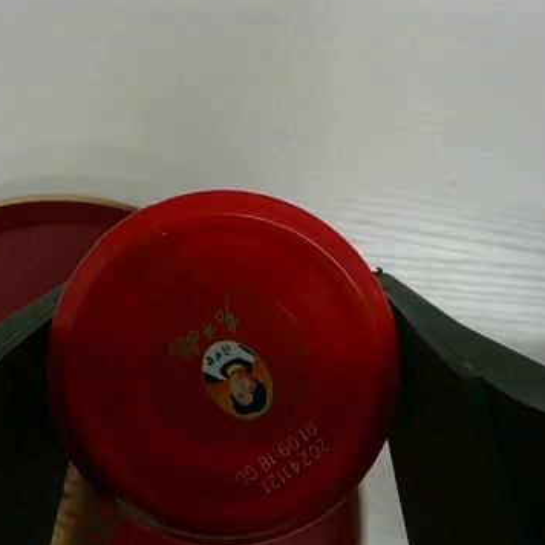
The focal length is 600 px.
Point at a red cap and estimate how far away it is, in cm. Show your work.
Location: (225, 342)
Endpoints: (224, 192), (224, 542)
Span in pixels = 542 - 192 = 350 px
Actual span ≈ 6.3 cm
Distance = focal length · actual span / span in pixels = 600 · 6.3 / 350 = 10.8 cm
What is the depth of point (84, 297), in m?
0.109
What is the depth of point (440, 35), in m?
0.334
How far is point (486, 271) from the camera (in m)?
0.310
